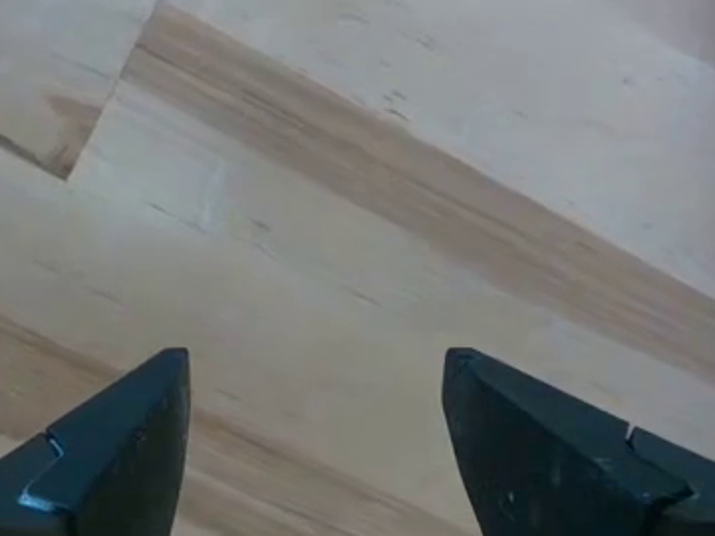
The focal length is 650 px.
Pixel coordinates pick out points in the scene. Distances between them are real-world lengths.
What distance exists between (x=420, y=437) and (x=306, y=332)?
0.04 m

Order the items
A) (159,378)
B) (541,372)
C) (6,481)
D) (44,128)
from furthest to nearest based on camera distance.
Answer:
(541,372) > (44,128) > (159,378) > (6,481)

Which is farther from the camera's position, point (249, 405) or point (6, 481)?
point (249, 405)

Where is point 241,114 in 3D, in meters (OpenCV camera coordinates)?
(-0.025, -0.033, 0.137)

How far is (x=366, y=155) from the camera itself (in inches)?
5.59

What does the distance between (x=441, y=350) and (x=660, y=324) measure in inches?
1.96

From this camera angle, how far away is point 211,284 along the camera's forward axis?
0.454ft

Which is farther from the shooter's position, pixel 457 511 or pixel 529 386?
pixel 457 511

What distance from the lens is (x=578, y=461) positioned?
0.235 feet

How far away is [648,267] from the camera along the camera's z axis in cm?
15.3

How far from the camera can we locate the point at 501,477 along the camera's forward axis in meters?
0.09

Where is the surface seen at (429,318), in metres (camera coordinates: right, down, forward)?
(0.015, 0.011, 0.146)

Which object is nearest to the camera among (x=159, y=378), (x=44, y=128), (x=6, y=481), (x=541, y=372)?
(x=6, y=481)

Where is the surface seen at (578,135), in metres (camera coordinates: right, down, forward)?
(0.048, -0.029, 0.149)

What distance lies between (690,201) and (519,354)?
51 mm

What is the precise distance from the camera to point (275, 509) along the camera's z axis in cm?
14.4

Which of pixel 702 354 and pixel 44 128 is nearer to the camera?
pixel 44 128

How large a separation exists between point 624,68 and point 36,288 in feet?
0.45

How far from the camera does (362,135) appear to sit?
0.465ft

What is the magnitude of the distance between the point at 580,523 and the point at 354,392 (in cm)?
7.7

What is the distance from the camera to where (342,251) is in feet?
0.47

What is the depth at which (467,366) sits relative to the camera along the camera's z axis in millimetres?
99
